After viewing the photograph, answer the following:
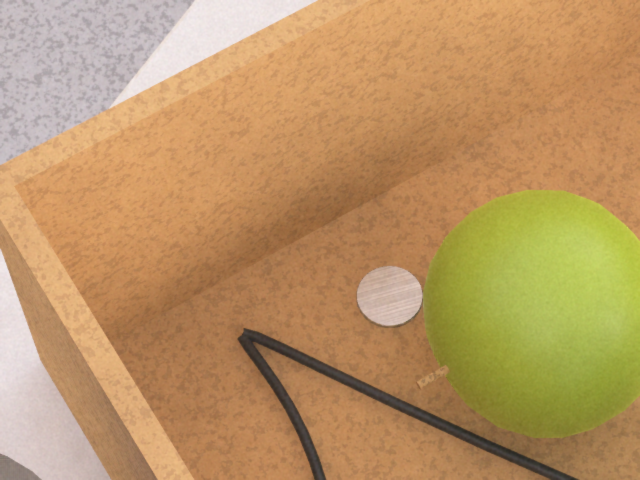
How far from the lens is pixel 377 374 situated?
0.648m

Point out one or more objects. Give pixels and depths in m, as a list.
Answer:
- coin [389,297]: 0.658 m

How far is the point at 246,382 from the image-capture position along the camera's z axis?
2.125 ft

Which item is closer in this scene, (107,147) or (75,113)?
(107,147)

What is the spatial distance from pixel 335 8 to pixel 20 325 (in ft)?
0.536

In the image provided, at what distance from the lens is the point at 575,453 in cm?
63.4

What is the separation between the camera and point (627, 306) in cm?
58.5

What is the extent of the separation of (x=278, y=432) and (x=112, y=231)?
3.49 inches

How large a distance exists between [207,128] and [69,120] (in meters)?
0.966

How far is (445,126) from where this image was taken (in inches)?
26.09

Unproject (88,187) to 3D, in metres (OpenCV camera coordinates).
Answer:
(-0.064, -0.014, 0.570)

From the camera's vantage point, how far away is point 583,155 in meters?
0.682

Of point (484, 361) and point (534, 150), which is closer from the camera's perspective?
point (484, 361)

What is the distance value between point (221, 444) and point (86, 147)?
12.7 cm

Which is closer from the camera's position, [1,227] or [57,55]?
[1,227]

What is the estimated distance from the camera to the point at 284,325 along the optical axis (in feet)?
2.153

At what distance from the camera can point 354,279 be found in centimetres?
66.3

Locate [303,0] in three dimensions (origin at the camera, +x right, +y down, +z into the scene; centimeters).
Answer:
(-0.6, -8.3, 71.6)
